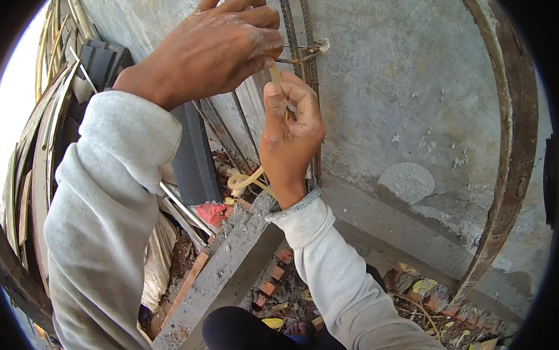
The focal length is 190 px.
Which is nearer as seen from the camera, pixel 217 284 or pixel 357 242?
pixel 217 284

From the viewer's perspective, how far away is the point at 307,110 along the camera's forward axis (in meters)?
0.190

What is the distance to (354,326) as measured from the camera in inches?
7.58

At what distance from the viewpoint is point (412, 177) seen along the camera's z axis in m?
0.327

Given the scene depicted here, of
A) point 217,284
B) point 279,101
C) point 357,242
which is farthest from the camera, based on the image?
point 357,242

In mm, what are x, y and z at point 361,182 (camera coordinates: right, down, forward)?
(224, 20, 480)

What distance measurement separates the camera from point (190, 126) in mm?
581

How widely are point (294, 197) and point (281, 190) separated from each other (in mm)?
17

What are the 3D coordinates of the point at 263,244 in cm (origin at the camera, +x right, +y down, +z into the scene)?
(-4.9, 21.1, 54.6)

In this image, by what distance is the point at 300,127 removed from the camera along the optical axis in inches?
7.61

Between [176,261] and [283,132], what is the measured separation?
84.1cm

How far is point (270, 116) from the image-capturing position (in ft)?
0.626

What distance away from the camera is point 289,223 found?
0.746 ft

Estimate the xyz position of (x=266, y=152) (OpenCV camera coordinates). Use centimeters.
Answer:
(-1.3, -2.4, 19.8)

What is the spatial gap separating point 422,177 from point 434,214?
5.77 inches

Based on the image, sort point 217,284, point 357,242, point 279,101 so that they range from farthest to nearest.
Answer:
point 357,242, point 217,284, point 279,101

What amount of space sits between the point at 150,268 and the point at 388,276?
3.122 ft

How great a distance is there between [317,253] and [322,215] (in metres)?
0.053

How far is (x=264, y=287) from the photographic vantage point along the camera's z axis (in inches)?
22.26

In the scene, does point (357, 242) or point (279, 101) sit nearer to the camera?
point (279, 101)

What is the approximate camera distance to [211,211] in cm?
79.0

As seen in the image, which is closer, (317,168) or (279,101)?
(279,101)

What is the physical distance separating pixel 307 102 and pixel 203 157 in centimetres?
56.7
